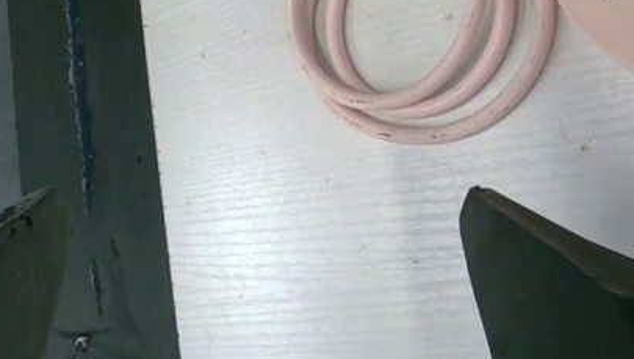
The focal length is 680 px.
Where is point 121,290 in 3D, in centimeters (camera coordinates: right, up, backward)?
(-11.1, -6.2, -38.2)

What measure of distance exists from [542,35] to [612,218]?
0.07m

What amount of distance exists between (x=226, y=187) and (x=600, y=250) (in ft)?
0.80

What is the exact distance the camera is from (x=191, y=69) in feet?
1.13

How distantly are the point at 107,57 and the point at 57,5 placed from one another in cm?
6.2

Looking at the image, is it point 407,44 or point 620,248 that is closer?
point 620,248

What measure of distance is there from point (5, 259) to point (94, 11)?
308 millimetres

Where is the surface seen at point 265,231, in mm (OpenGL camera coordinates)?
(-25, -24, -322)

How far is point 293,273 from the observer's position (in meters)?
0.31

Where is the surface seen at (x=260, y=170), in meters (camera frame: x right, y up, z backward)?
(-0.028, 0.005, -0.323)

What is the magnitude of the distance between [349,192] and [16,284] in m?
0.19

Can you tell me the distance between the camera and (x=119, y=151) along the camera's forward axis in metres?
0.38

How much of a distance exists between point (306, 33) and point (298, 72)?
0.02 metres

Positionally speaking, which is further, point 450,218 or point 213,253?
point 213,253

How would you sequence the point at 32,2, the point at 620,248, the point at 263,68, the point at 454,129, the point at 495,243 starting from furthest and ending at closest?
the point at 32,2, the point at 263,68, the point at 454,129, the point at 620,248, the point at 495,243

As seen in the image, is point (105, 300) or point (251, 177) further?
point (105, 300)

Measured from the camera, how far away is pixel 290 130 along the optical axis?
0.31 meters

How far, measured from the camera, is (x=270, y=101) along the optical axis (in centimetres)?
31.9

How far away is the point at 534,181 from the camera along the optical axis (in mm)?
255

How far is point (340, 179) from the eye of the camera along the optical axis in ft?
0.98

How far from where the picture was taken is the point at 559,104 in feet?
0.82

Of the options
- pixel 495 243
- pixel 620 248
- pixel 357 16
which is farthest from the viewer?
pixel 357 16

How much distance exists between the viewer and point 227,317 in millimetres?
337
